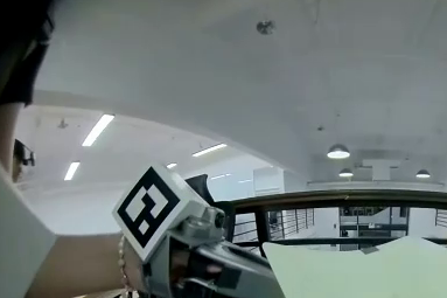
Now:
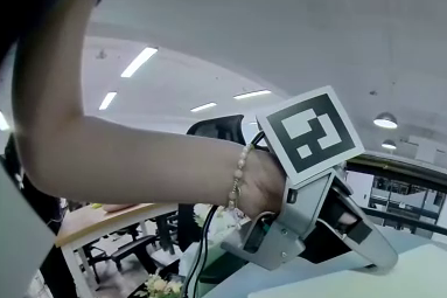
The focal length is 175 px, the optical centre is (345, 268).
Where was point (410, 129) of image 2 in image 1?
[361, 153]
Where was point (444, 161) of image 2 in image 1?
[399, 176]
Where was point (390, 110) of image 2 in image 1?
[340, 141]
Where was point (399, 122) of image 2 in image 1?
[350, 149]
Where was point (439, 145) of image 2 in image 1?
[391, 162]
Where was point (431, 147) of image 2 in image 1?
[384, 166]
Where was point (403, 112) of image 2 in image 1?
[352, 140]
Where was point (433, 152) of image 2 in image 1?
[387, 170]
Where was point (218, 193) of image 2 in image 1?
moved
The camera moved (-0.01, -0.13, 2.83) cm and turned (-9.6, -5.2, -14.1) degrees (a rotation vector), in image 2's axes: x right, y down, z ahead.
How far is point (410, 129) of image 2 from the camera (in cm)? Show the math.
In image 1: (361, 153)
Lens distortion: too large to triangulate
Depth by eye ~ 406.4 cm
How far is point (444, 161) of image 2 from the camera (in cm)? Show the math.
In image 1: (399, 176)
Lens distortion: too large to triangulate
Depth by eye ~ 506.8 cm
